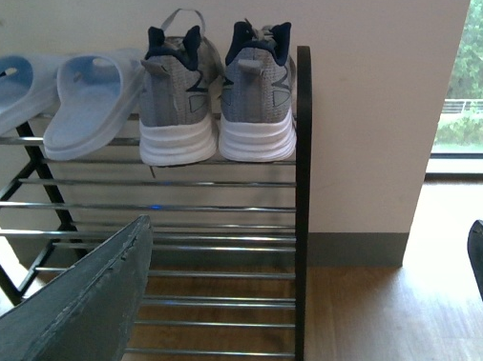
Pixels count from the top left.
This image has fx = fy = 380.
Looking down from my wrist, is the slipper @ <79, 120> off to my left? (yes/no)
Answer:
Yes
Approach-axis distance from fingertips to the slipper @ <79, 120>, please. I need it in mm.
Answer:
Around 278 millimetres forward.
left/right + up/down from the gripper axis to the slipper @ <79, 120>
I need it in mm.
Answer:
Move the gripper 218 millimetres left and 106 millimetres down.
